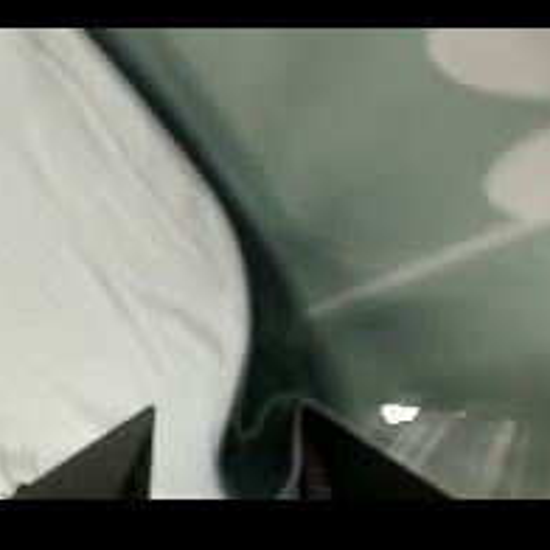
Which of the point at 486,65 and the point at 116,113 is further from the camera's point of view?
the point at 116,113

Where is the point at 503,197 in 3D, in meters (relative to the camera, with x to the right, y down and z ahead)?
(0.039, -0.013, 0.113)

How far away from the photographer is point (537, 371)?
0.132m

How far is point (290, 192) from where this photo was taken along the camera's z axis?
140 mm

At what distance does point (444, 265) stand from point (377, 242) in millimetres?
14

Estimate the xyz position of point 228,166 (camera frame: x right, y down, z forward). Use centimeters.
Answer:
(-1.1, -2.5, 14.7)

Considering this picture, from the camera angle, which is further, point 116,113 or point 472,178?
point 116,113

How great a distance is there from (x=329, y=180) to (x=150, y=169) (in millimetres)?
53

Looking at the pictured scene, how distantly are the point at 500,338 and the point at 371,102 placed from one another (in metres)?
0.054

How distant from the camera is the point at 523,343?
13.0 cm

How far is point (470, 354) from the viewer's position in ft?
0.457

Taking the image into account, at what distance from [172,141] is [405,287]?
0.064 metres

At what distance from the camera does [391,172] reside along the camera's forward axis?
12.3 cm

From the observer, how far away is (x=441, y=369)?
0.480 ft

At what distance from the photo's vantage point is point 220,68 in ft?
0.428

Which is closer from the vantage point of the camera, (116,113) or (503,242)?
(503,242)

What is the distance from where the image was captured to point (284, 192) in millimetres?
141

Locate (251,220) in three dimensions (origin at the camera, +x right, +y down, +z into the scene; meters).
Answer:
(-0.006, -0.013, 0.152)

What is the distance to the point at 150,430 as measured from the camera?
0.174 metres

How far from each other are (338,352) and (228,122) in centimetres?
6.3

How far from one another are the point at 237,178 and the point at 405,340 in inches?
2.08
